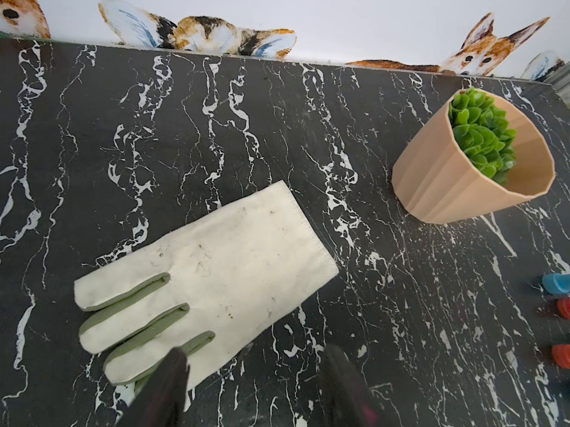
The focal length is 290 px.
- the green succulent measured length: 9.9 centimetres.
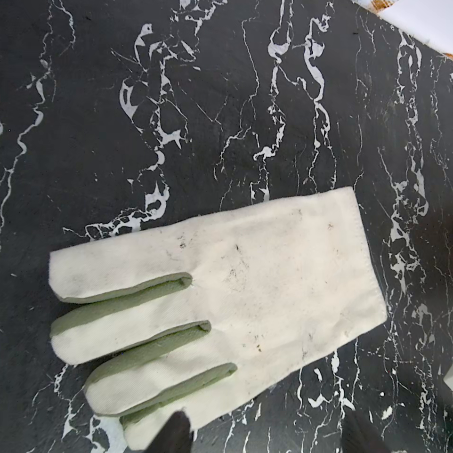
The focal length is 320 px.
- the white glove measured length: 25.6 centimetres.
